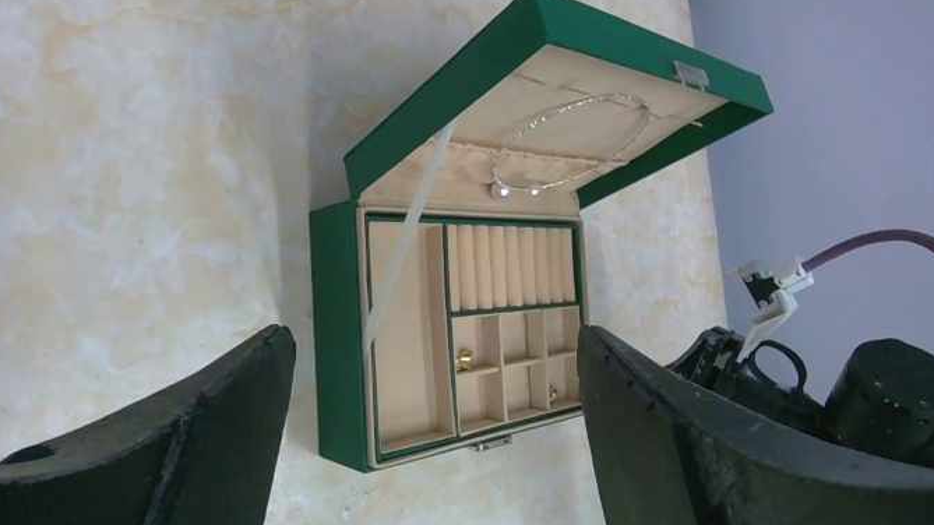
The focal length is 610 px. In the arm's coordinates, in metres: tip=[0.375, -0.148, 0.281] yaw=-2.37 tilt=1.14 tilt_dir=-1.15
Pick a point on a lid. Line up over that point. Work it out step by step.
Lid: at (568, 88)
Spot straight below the gripper: (163, 346)
Gap right in the image ≈ 0.147 m
Gap up in the image ≈ 0.135 m
Image right, in the arm's axes = (cos(yaw), sin(yaw)) = (cos(-2.37), sin(-2.37)) = (-0.717, -0.697)
Image up, in the arm's axes = (-sin(yaw), cos(yaw)) = (0.697, -0.717)
Move = gap right * image right + gap up * image up = 0.147 * (-0.717, -0.697) + 0.135 * (0.697, -0.717) = (-0.011, -0.199) m
Goal = tip + move = (0.375, -0.148) + (-0.011, -0.199) = (0.364, -0.347) m
Length of the move = sqrt((-0.011)^2 + (-0.199)^2) = 0.199 m
Lined up before the move (within 0.02 m)? 0.199 >= 0.02, so no
